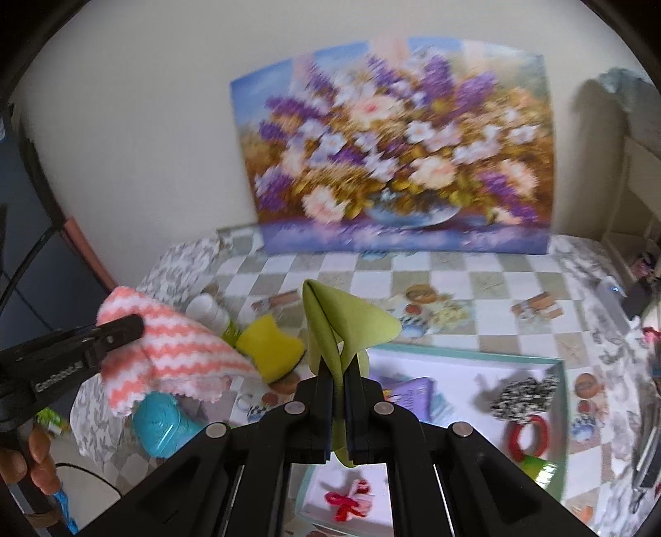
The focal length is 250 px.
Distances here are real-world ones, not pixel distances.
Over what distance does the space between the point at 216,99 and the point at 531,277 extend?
735mm

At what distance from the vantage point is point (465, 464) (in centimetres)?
5.0

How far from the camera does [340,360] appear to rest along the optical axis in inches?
3.99

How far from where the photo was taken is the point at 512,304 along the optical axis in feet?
1.061

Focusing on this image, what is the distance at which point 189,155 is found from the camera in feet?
1.715

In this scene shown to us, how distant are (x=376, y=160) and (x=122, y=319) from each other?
0.408 metres

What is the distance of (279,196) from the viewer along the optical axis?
463 millimetres

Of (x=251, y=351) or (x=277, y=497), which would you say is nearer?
(x=277, y=497)

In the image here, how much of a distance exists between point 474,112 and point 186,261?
0.763 metres

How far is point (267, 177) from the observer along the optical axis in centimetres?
44.6

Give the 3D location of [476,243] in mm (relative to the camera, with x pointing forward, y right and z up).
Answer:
(403, 257, 86)

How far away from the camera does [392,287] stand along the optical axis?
40.5cm

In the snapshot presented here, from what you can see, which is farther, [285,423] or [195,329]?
[195,329]

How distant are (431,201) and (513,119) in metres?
0.223

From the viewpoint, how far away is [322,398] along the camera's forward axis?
84 millimetres

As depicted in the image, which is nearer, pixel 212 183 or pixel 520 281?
pixel 520 281

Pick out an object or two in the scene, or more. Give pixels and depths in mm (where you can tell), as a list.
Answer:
- leopard scrunchie (525, 397): 209 mm
- folded green cloth (343, 322): 109 mm
- purple packet (409, 388): 224 mm
- flower painting (397, 149): 361 mm
- red ring (529, 438)
- yellow sponge (269, 345): 347 mm

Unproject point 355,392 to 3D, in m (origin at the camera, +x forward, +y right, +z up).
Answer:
(0.087, 0.007, -0.037)
